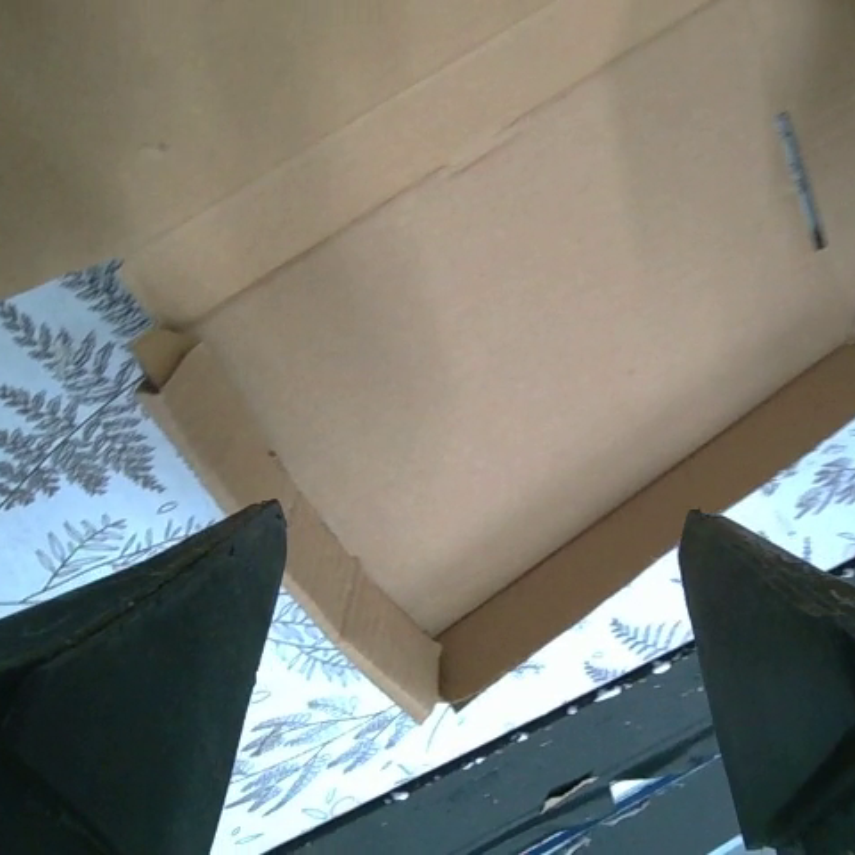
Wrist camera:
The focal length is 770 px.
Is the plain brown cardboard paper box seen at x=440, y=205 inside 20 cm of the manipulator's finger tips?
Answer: Yes
